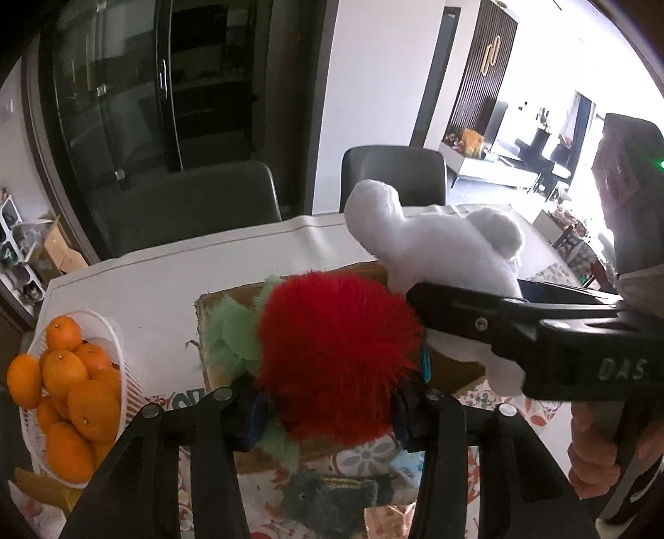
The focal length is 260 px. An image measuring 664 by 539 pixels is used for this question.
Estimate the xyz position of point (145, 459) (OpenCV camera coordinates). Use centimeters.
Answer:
(-5.0, 4.8, 4.2)

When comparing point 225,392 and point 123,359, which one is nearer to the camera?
point 225,392

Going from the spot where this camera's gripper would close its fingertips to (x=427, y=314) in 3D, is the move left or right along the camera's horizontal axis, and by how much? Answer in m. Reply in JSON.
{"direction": "right", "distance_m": 0.042}

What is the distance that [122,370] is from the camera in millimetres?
206

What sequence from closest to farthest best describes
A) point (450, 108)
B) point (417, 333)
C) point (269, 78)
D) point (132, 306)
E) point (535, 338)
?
1. point (535, 338)
2. point (417, 333)
3. point (132, 306)
4. point (269, 78)
5. point (450, 108)

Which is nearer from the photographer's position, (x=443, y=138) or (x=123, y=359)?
(x=123, y=359)

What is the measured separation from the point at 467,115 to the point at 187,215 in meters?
2.97

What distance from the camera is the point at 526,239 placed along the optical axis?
62.6cm

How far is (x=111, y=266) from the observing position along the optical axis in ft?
1.24

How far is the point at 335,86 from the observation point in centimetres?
96.6

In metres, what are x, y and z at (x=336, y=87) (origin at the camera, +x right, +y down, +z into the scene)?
(0.037, -0.937, 0.970)

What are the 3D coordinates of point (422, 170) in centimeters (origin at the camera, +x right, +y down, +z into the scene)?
(26.8, -32.2, 65.1)

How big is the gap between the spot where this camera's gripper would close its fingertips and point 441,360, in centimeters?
16.4

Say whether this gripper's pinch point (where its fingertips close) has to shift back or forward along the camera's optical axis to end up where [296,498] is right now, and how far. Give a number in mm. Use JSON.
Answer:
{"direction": "forward", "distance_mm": 69}

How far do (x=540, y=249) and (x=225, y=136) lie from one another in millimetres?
3083

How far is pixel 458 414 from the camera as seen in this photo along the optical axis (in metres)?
0.06

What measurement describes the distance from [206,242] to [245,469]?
42.0 cm

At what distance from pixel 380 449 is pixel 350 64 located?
1391mm

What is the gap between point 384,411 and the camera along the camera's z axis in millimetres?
79

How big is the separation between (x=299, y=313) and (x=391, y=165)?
2.097 feet

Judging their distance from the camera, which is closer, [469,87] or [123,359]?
[123,359]

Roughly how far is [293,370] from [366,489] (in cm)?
25.0

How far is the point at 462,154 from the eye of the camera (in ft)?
6.82

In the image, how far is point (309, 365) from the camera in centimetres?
7.3

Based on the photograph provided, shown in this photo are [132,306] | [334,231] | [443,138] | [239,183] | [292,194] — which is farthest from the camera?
[443,138]

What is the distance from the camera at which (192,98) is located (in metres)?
1.95

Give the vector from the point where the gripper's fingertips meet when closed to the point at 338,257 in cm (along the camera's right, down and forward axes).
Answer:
(1.8, -8.0, 33.2)
